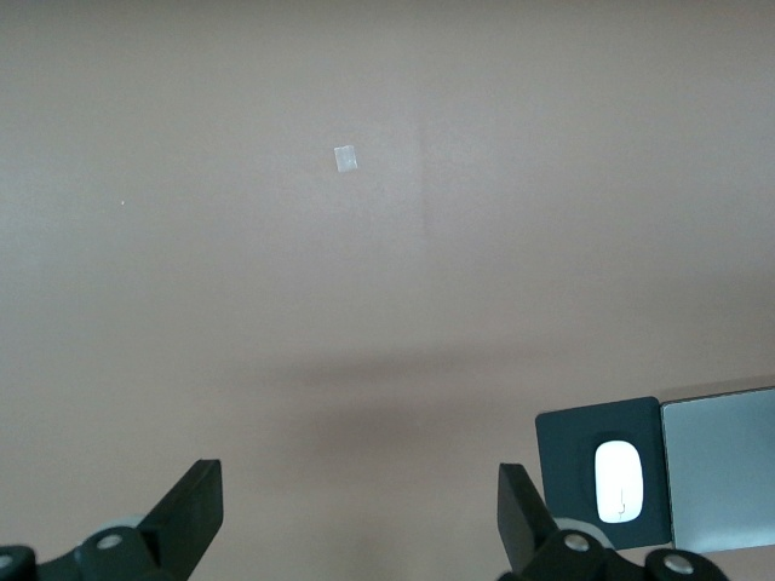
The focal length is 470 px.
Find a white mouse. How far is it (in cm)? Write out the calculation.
Location: (618, 459)
Endpoints: (618, 441), (618, 522)
Apparent size = 522 - 441 = 81 px
Actual size: about 11.0 cm
Depth = focal length * actual size / apparent size = 470 * 11.0 / 81 = 63.8 cm
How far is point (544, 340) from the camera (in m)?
0.602
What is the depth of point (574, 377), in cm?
60.6
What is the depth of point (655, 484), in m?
0.616
